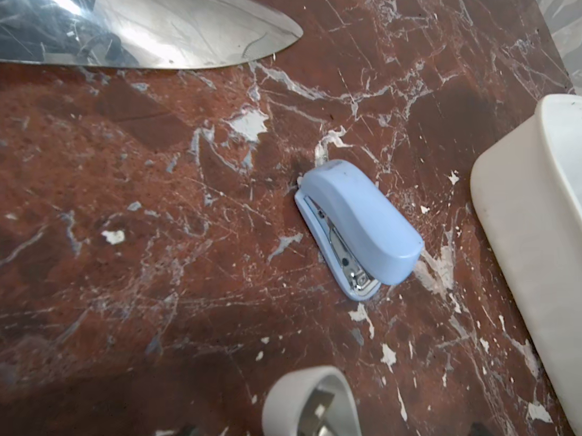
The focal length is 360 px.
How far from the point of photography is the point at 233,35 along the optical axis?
185 millimetres

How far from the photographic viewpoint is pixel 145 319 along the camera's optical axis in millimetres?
126

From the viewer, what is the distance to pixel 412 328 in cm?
18.2

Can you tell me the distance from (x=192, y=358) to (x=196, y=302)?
0.018 metres

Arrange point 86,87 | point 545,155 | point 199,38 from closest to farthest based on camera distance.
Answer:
point 86,87 → point 199,38 → point 545,155

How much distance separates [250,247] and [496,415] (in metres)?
0.170

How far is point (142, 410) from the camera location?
0.116 metres

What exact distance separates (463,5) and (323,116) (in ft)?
0.925

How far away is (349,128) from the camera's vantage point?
212mm

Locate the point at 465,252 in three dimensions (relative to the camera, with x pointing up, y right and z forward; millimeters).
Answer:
(-22, 119, 228)

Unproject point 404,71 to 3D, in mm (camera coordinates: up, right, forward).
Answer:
(102, 86, 266)

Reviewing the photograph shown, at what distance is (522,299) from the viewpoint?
224 millimetres

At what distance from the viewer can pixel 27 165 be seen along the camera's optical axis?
0.127 metres

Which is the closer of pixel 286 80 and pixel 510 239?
pixel 286 80

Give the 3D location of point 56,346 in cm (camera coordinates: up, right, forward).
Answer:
(-3.6, -6.8, 11.3)

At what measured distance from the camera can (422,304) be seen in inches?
7.55

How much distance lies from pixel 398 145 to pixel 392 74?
0.190ft

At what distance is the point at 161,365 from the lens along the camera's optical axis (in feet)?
0.404

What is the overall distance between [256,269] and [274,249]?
0.042ft

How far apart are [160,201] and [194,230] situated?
0.016m

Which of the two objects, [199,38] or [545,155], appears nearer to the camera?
[199,38]

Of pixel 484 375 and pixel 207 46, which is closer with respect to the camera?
pixel 207 46

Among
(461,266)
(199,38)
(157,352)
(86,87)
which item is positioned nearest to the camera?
(157,352)
